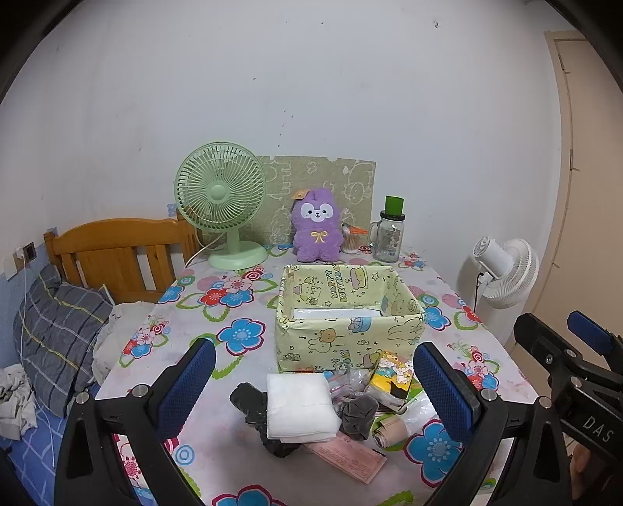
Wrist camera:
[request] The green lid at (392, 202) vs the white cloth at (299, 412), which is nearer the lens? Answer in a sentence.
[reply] The nearer to the camera, of the green lid at (392, 202) and the white cloth at (299, 412), is the white cloth.
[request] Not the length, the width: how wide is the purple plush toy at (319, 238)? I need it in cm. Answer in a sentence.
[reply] The estimated width of the purple plush toy at (319, 238) is 12.6 cm.
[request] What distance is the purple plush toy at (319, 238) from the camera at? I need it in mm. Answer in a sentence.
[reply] The purple plush toy at (319, 238) has a depth from the camera of 637 mm.
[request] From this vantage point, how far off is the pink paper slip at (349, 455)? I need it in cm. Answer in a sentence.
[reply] In this image, the depth of the pink paper slip at (349, 455) is roughly 20.1 cm.
